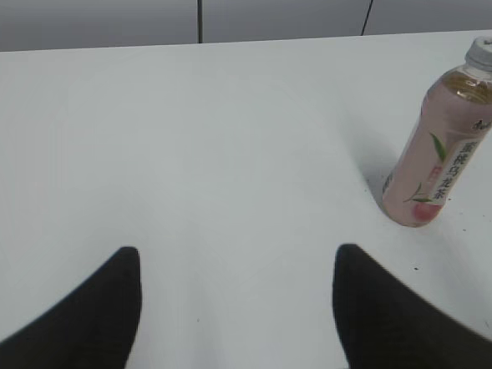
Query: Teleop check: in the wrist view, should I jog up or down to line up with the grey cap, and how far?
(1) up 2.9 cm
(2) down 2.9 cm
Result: (1) up 2.9 cm
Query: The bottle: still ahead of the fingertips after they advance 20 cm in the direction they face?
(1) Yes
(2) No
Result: (1) Yes
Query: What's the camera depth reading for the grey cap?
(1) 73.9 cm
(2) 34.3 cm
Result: (2) 34.3 cm
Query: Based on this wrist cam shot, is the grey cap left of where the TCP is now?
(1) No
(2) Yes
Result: (1) No
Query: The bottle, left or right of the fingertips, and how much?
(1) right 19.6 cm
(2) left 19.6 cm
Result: (1) right 19.6 cm
